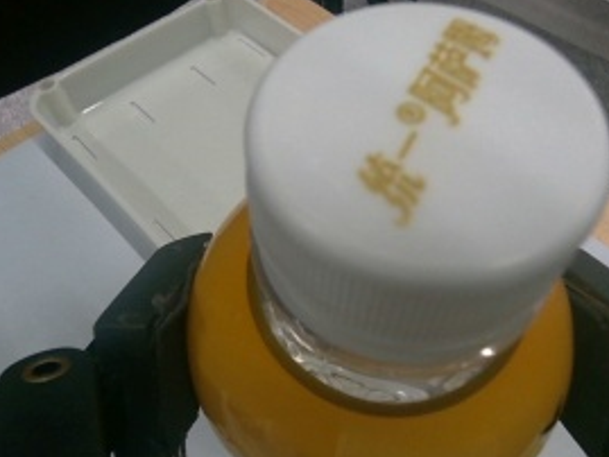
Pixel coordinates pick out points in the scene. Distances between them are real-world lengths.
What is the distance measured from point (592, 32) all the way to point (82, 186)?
1.584 meters

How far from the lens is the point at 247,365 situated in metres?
0.070

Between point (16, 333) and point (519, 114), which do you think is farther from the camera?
point (16, 333)

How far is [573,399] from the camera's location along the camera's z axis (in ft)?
0.259

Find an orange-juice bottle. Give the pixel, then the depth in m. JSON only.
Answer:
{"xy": [376, 421], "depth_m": 0.064}

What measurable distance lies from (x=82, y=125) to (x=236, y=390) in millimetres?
399

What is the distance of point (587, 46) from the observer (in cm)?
141.5

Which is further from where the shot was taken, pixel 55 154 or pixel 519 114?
pixel 55 154

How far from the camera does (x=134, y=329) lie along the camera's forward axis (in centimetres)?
6.8

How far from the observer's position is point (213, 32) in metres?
0.467

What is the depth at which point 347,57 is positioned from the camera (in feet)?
0.174

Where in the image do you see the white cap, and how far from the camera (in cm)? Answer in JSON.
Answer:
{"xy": [426, 159], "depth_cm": 4.7}

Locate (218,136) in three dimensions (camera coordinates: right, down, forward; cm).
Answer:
(-6.9, -7.4, 40.3)

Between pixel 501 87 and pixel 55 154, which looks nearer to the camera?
pixel 501 87

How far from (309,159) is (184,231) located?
320 millimetres

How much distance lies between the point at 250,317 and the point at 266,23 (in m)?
0.425

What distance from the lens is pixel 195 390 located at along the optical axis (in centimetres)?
7.9

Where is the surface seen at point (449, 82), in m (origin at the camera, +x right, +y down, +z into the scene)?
(0.015, -0.015, 0.051)

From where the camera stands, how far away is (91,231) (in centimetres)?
35.8
